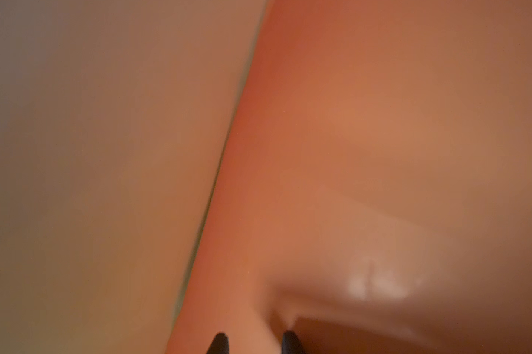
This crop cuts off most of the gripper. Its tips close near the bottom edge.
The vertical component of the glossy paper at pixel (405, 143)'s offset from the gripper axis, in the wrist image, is 7.2 centimeters up.
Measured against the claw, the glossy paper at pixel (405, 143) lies right.
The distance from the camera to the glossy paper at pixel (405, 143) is 6.9 centimeters.
